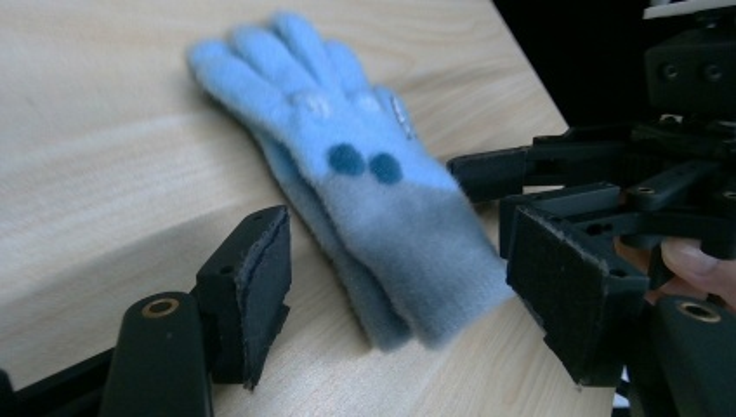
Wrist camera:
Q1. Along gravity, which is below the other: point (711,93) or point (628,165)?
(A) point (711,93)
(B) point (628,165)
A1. B

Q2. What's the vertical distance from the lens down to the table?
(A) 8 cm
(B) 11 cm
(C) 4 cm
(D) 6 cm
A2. B

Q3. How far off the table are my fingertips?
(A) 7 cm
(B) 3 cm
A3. B

